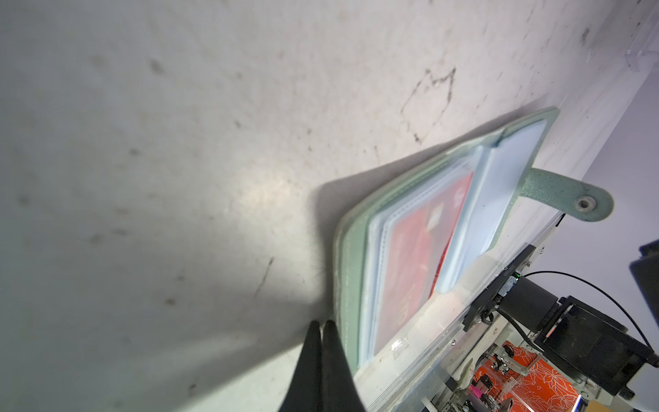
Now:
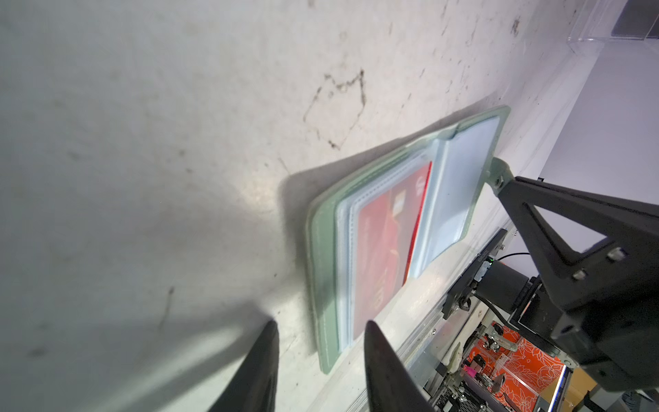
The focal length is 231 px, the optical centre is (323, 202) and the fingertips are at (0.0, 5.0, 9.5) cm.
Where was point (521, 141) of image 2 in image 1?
[565, 155]
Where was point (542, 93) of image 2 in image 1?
[593, 106]
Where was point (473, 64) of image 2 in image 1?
[543, 71]
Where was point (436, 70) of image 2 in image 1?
[512, 74]
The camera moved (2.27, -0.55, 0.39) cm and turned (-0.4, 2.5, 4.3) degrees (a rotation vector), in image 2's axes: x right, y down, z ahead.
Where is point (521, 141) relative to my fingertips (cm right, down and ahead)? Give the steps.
Match in image 1: (565, 155)
Lens distortion: small
Without the rotation = (565, 155) rotated by (0.4, -2.5, -4.3) degrees = (541, 138)
Shift in x = 541 - 521 = 20 px
Pixels from centre = 541 - 323 = 218 px
Depth = (focal length · move right - pixels from centre · move ahead) / shift = (231 · 2.27 - 218 · 0.39) / 20 = (524.37 - 85.02) / 20 = 439.35 / 20 = 22.0 cm
Right of the camera ≈ 19.0 cm
Down from the camera ≈ -5.5 cm
Offset = (right, down, depth) - fingertips = (19.0, -5.5, 22.0) - (0.0, 5.0, 9.5) = (19.0, -10.5, 12.5) cm
Between the fingers? no
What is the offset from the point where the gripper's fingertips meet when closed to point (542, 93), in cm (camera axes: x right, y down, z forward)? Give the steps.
Match in image 1: (593, 106)
Lens distortion: small
Without the rotation = (593, 106) rotated by (0.4, -2.5, -4.3) degrees = (564, 90)
Shift in x = 564 - 542 = 22 px
Pixels from centre = 564 - 323 = 241 px
Depth = (focal length · move right - pixels from centre · move ahead) / shift = (231 · 2.27 - 241 · 0.39) / 22 = (524.37 - 93.99) / 22 = 430.38 / 22 = 19.6 cm
Right of the camera ≈ 18.7 cm
Down from the camera ≈ -8.7 cm
Offset = (right, down, depth) - fingertips = (18.7, -8.7, 19.6) - (0.0, 5.0, 9.5) = (18.7, -13.7, 10.1) cm
Between the fingers? no
